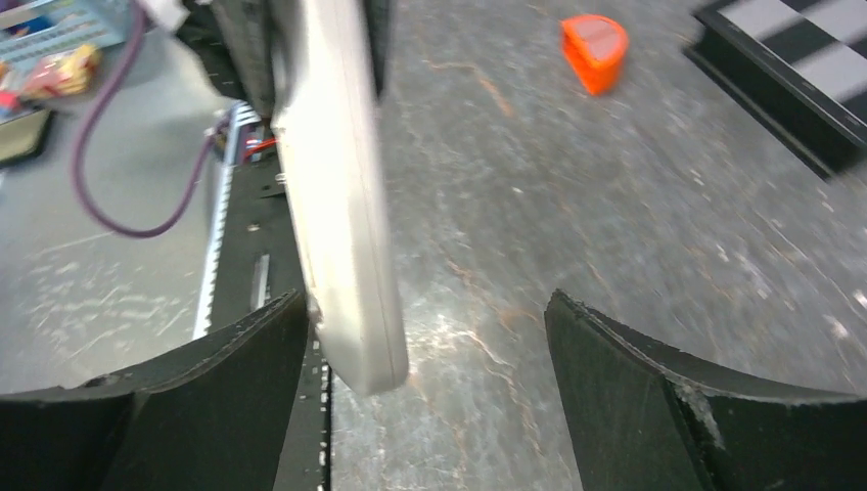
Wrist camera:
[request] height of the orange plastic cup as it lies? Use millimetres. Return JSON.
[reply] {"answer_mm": 32}
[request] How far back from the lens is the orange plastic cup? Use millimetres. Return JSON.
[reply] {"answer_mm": 360}
